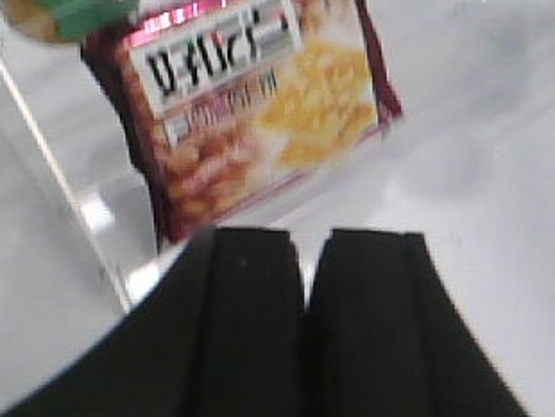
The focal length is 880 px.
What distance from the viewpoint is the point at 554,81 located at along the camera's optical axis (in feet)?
1.650

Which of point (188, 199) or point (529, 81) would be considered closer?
point (188, 199)

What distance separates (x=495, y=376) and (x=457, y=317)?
0.035 feet

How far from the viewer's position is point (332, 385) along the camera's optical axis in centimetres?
8.6

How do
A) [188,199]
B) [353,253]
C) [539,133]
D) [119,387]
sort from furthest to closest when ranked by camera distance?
[539,133] > [188,199] > [353,253] > [119,387]

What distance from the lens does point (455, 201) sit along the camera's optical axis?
457 millimetres

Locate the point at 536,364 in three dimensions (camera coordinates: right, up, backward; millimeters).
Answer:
(116, -69, -403)

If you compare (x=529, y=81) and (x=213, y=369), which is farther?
(x=529, y=81)

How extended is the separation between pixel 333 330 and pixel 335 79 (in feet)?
1.119

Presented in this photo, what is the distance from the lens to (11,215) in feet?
1.540

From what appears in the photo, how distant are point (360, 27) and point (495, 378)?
351 mm

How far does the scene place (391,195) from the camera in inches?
18.15

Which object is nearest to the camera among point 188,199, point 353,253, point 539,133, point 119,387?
point 119,387

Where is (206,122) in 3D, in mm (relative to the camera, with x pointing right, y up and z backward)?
(-32, 38, -394)

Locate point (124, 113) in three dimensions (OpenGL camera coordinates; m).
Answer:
(-0.066, 0.041, -0.379)

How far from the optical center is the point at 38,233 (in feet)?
1.512

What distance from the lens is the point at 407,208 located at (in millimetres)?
455

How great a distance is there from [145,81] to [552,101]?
9.71 inches

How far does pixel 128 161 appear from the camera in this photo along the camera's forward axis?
1.591 feet

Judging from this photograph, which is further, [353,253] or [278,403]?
[353,253]

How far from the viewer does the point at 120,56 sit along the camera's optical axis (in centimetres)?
36.1

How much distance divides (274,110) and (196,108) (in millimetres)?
43

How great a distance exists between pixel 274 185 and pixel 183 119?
2.75 inches
